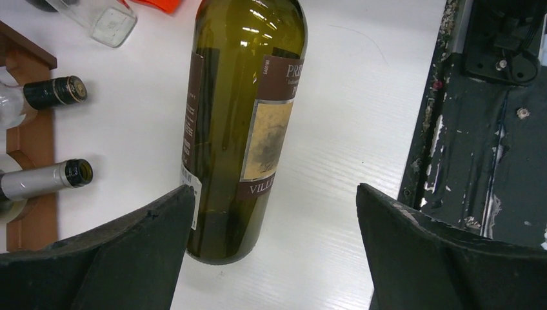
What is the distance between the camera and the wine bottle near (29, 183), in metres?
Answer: About 0.260 m.
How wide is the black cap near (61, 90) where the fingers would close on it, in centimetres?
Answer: About 2.6 cm.
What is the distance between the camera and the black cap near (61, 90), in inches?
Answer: About 11.2 in.
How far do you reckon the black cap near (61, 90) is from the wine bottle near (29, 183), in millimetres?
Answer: About 97 mm.
